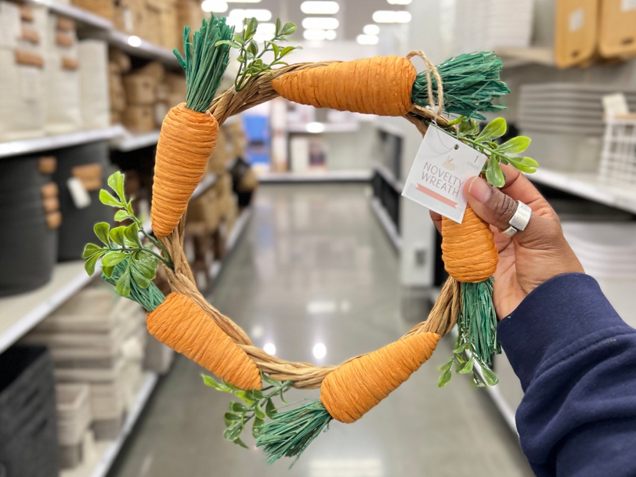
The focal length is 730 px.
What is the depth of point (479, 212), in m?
0.560
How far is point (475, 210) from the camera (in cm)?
56.2
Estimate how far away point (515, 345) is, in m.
0.586
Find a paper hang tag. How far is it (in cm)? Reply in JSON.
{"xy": [443, 174], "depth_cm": 56.0}
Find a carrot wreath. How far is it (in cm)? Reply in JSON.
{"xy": [227, 337], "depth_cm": 59.2}
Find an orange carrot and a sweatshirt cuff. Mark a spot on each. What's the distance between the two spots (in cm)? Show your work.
Orange carrot: at (353, 85), depth ≈ 55.9 cm
Sweatshirt cuff: at (555, 322), depth ≈ 56.3 cm
Difference in the image plane ≈ 23.9 cm
Depth difference = 56.3 − 55.9 = 0.4 cm
Straight-line distance = √(difference in the image plane² + depth difference²) = √(23.9² + 0.4²) = 23.9 cm
